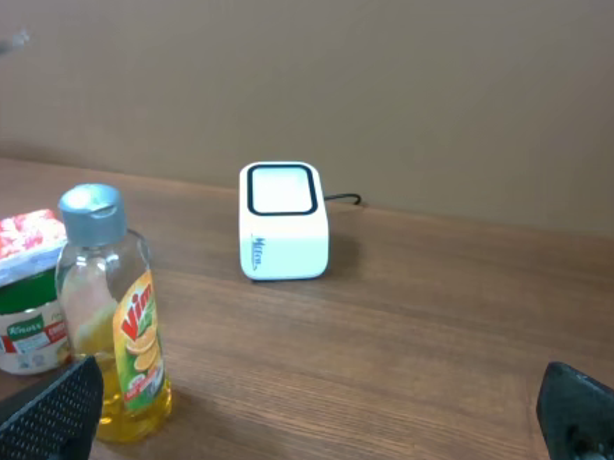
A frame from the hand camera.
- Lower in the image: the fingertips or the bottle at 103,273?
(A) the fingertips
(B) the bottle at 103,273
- A
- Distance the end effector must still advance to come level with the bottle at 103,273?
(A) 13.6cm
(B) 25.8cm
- A
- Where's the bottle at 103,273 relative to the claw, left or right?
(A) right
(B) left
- B
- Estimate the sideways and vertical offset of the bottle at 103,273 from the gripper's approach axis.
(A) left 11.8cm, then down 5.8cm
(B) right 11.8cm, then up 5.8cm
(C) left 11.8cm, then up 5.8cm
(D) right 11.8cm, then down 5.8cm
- A
